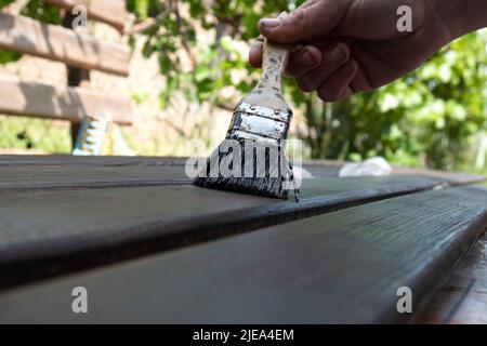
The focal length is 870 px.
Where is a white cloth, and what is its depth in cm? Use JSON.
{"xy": [367, 168], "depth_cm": 131.1}
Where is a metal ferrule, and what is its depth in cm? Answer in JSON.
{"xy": [259, 123], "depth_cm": 72.1}
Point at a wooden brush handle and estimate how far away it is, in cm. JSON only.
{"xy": [271, 78], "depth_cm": 75.2}
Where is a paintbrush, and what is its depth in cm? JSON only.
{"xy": [257, 138], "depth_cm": 71.4}
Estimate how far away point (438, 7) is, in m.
0.976
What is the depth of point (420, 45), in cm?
102.4
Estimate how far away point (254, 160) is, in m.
0.695
